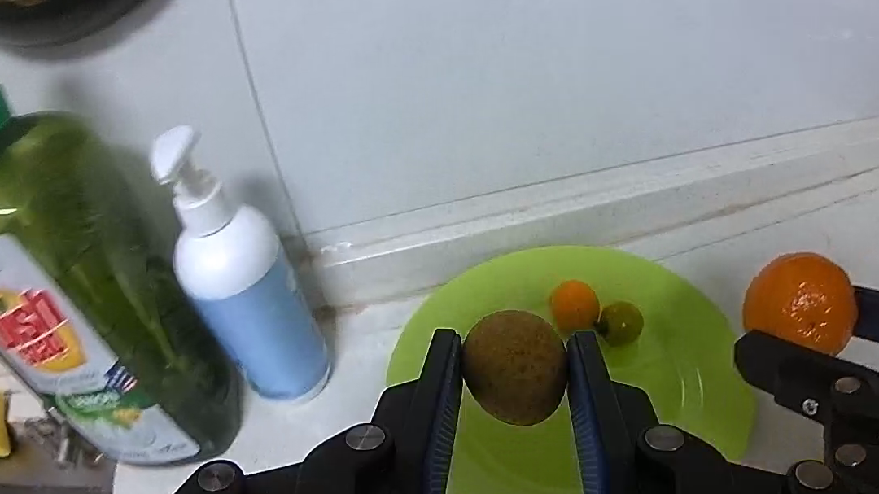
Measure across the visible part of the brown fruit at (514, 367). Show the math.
Actual size ≈ 2.7 cm
Edge pixels: (514, 310), (514, 424)
Size in the image = 424 − 310 = 114 px
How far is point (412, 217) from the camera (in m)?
0.344
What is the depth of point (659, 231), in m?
0.408
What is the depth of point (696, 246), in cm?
39.3
